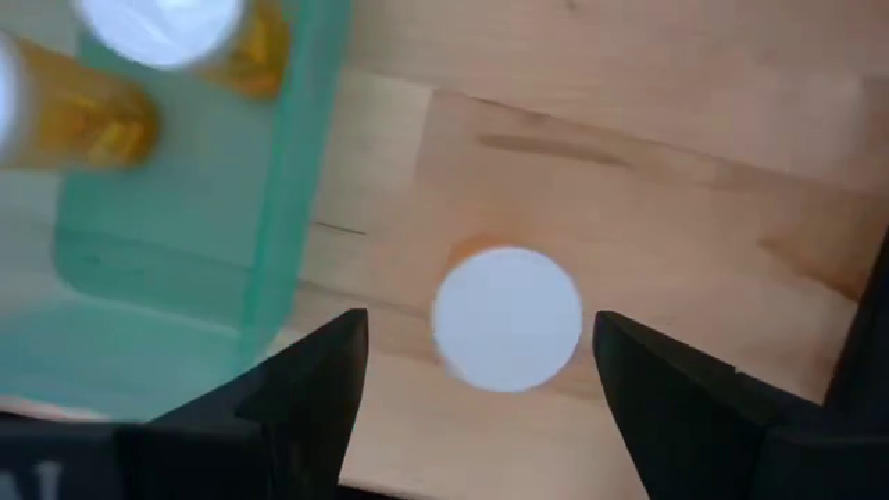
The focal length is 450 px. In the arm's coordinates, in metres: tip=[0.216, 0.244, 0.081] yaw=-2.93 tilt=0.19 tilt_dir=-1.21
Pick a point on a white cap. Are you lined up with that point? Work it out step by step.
White cap: at (507, 307)
Going straight down, the gripper lands at: (481, 294)
Offset right in the picture: about 0.007 m
Offset up in the picture: about -0.004 m
Picture right, in the arm's axes = (cos(yaw), sin(yaw)) = (cos(-2.93), sin(-2.93)) = (-0.978, -0.210)
Picture up, in the arm's axes = (-sin(yaw), cos(yaw)) = (0.210, -0.978)
Move = offset right * picture right + offset up * picture up = 0.007 * (-0.978, -0.210) + (-0.004) * (0.210, -0.978) = (-0.008, 0.002) m
Goal = tip + move = (0.216, 0.244) + (-0.008, 0.002) = (0.208, 0.246) m
Distance to move = sqrt((-0.008)^2 + 0.002^2) = 0.008 m
Lined up (within 0.02 m)? 0.008 < 0.02, so yes
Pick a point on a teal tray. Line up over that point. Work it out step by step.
Teal tray: at (146, 310)
Going straight down, the gripper lands at: (481, 294)
Offset right in the picture: about -0.149 m
Offset up in the picture: about -0.026 m
Picture right, in the arm's axes = (cos(yaw), sin(yaw)) = (cos(-2.93), sin(-2.93)) = (-0.978, -0.210)
Picture up, in the arm's axes = (-sin(yaw), cos(yaw)) = (0.210, -0.978)
Move = offset right * picture right + offset up * picture up = -0.149 * (-0.978, -0.210) + (-0.026) * (0.210, -0.978) = (0.140, 0.057) m
Goal = tip + move = (0.216, 0.244) + (0.140, 0.057) = (0.356, 0.301) m
Distance to move = sqrt(0.140^2 + 0.057^2) = 0.151 m
Lined up before the move (within 0.02 m)? 0.151 >= 0.02, so no
